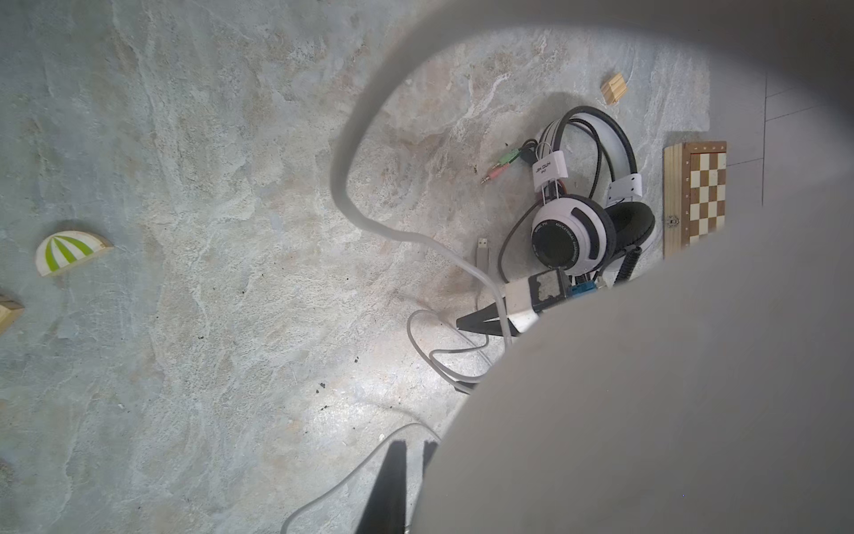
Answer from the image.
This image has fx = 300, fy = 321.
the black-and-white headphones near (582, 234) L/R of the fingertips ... right
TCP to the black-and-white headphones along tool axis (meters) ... 0.28
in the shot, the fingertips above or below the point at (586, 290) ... below
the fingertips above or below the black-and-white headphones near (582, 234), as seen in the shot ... below
